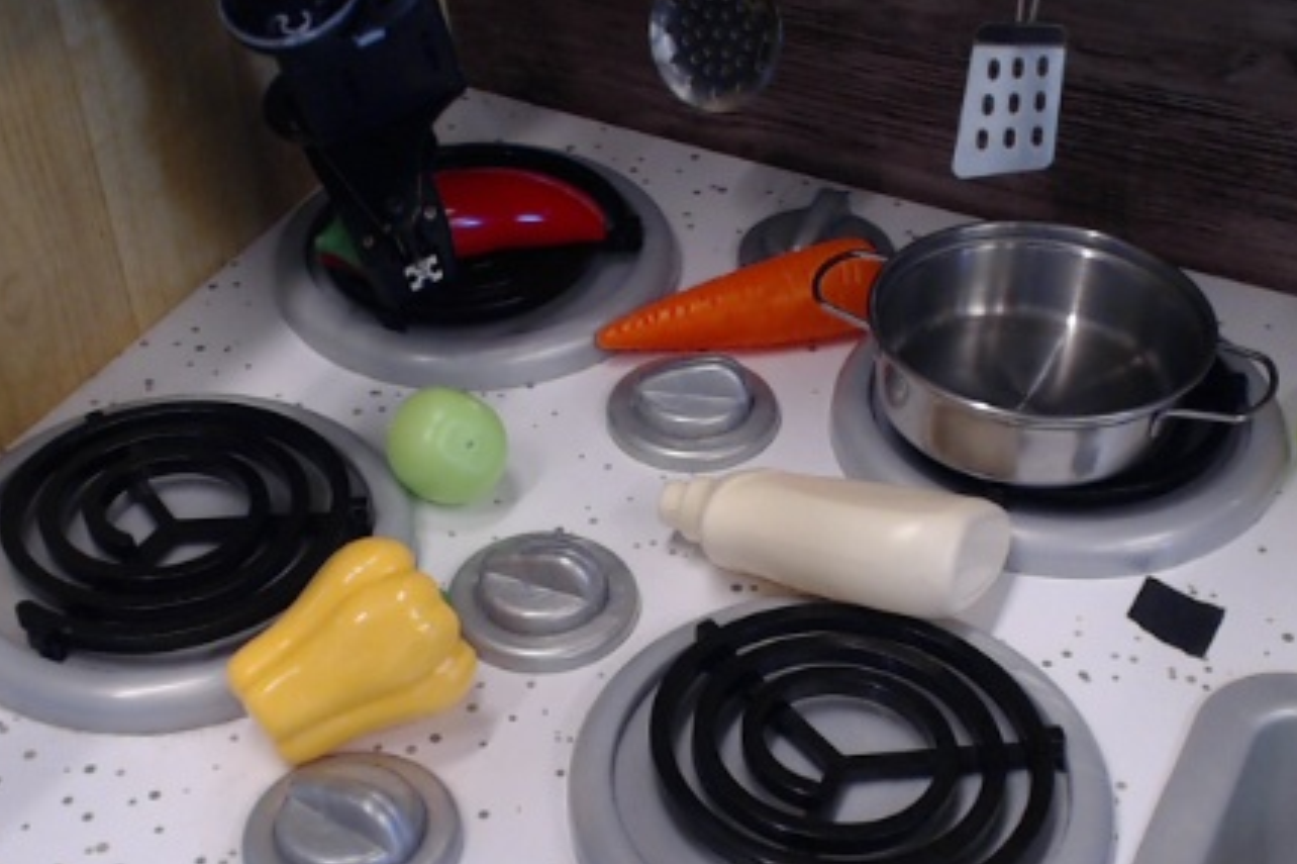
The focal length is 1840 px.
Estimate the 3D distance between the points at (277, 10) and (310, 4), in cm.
0.9
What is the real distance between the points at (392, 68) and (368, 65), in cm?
0.8
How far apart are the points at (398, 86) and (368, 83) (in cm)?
1.0
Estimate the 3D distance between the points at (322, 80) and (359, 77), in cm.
1.1
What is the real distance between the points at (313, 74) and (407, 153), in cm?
3.5
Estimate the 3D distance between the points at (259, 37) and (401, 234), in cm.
6.5
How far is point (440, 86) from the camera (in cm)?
53.3
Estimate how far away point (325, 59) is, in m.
0.506
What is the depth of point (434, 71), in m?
0.527
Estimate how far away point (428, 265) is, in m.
0.538
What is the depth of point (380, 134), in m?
0.533
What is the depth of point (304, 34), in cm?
49.1
